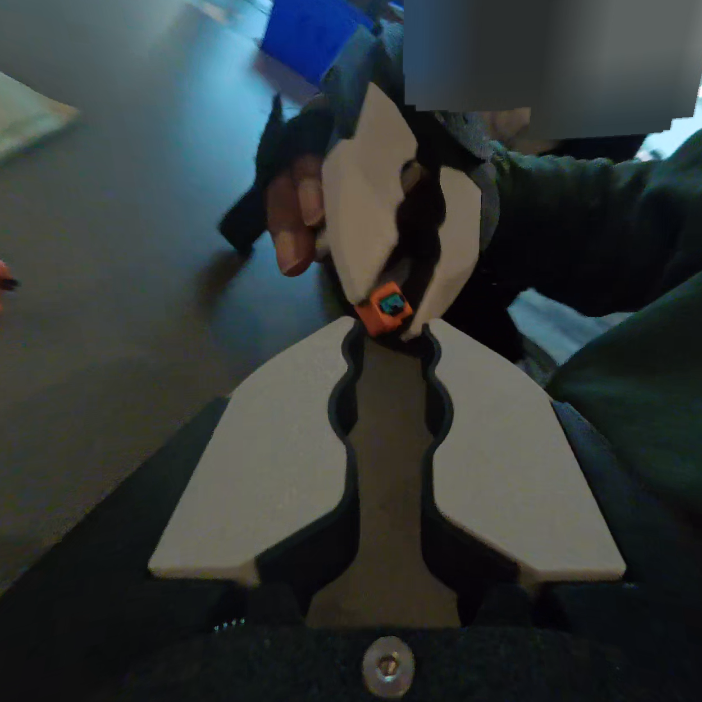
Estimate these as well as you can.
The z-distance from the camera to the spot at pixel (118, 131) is 319 mm.
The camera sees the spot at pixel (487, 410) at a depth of 89 mm.
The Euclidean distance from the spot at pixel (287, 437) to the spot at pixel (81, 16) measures 470 mm.
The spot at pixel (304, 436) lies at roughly 86 mm from the camera.
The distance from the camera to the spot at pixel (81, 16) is 396 mm.
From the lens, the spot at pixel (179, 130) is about 357 mm away.
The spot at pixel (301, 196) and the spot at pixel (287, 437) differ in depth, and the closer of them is the spot at pixel (287, 437).
